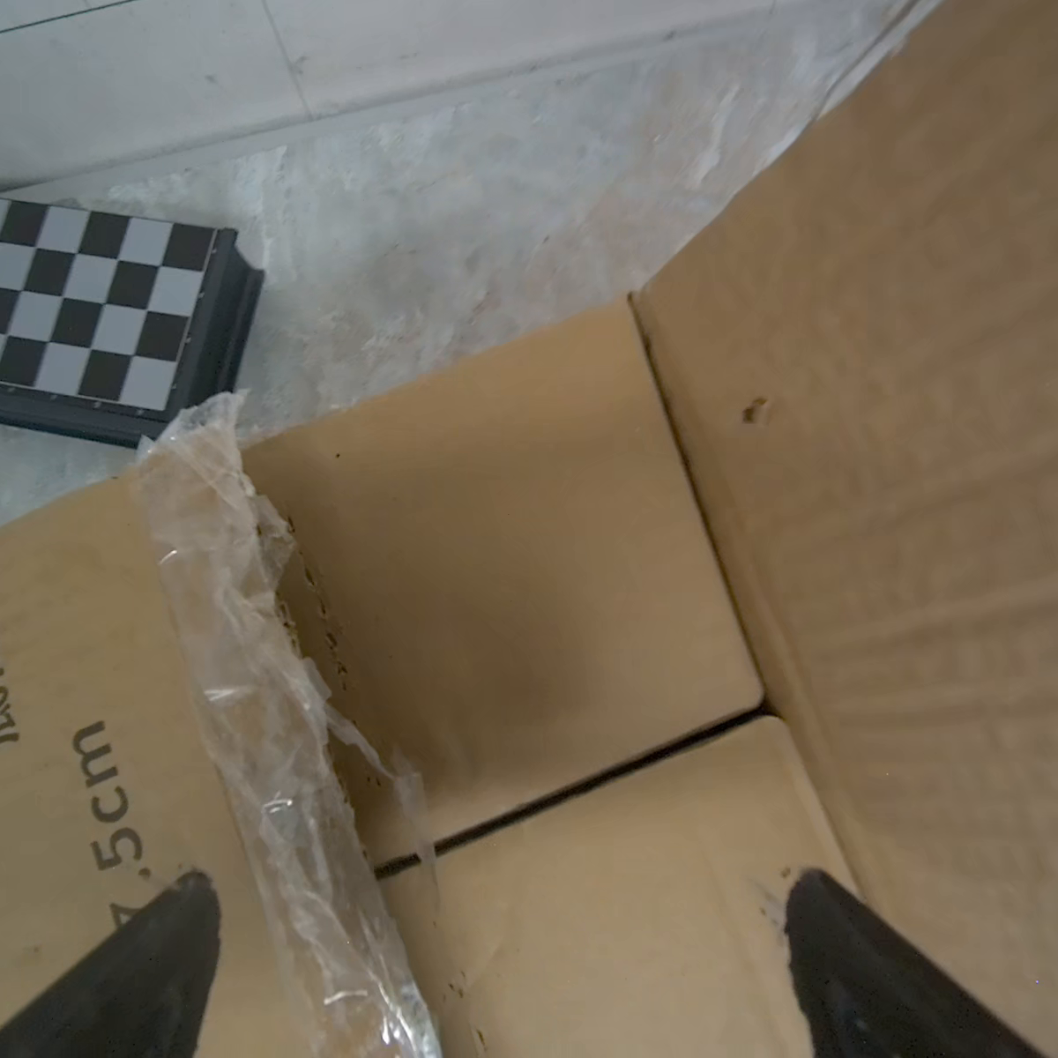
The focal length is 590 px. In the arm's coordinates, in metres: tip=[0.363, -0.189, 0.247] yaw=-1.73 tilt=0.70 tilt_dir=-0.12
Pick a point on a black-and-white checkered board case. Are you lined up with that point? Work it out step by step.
Black-and-white checkered board case: pixel (32, 302)
Where the gripper would land if it went straight down: (508, 769)
Gap right in the picture ≈ -0.283 m
Gap up in the picture ≈ 0.253 m
Picture right, in the arm's axes = (cos(yaw), sin(yaw)) = (cos(-1.73), sin(-1.73)) = (-0.159, -0.987)
Picture up, in the arm's axes = (-sin(yaw), cos(yaw)) = (0.987, -0.159)
Move = gap right × picture right + gap up × picture up = -0.283 × (-0.159, -0.987) + 0.253 × (0.987, -0.159) = (0.295, 0.239) m
New position = tip + move = (0.363, -0.189) + (0.295, 0.239) = (0.658, 0.050) m
Length of the move = √(0.295² + 0.239²) = 0.380 m
Lined up (within 0.02 m)? 0.380 ≥ 0.02, so no
